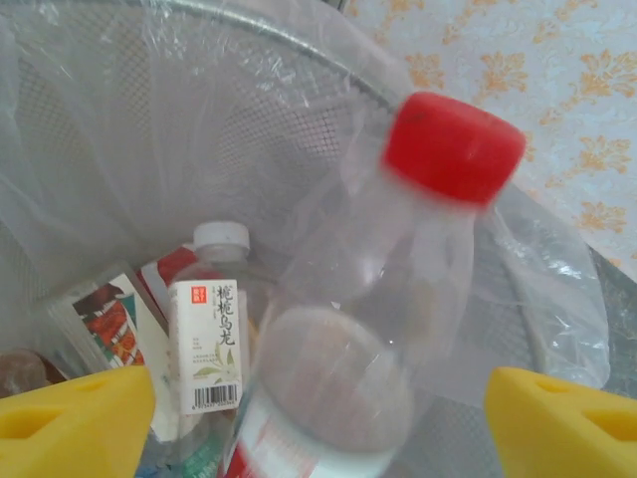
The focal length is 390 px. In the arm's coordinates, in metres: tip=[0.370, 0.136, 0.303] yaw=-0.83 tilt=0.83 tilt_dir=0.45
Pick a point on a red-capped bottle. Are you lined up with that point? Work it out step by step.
Red-capped bottle: pixel (398, 270)
Going straight down, the gripper lands at: (242, 379)
Offset right in the picture ≈ 0.047 m
Offset up in the picture ≈ 0.042 m
Picture right, in the arm's axes = (cos(yaw), sin(yaw)) = (cos(-0.83), sin(-0.83)) = (0.675, -0.738)
Picture up, in the arm's axes = (-sin(yaw), cos(yaw)) = (0.738, 0.675)
Move = offset right × picture right + offset up × picture up = 0.047 × (0.675, -0.738) + 0.042 × (0.738, 0.675) = (0.063, -0.006) m
New position = tip + move = (0.370, 0.136) + (0.063, -0.006) = (0.433, 0.130) m
Length of the move = √(0.063² + (-0.006)²) = 0.063 m
Lined up (within 0.02 m)? 0.063 ≥ 0.02, so no
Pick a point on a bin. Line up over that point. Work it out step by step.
Bin: pixel (150, 119)
Going straight down, the gripper lands at: (242, 379)
Offset right in the picture ≈ -0.058 m
Offset up in the picture ≈ 0.114 m
Picture right, in the arm's axes = (cos(yaw), sin(yaw)) = (cos(-0.83), sin(-0.83)) = (0.675, -0.738)
Picture up, in the arm's axes = (-sin(yaw), cos(yaw)) = (0.738, 0.675)
Move = offset right × picture right + offset up × picture up = -0.058 × (0.675, -0.738) + 0.114 × (0.738, 0.675) = (0.045, 0.120) m
New position = tip + move = (0.370, 0.136) + (0.045, 0.120) = (0.415, 0.256) m
Length of the move = √(0.045² + 0.120²) = 0.128 m
Lined up to begin with (within 0.02 m)? 0.128 ≥ 0.02, so no
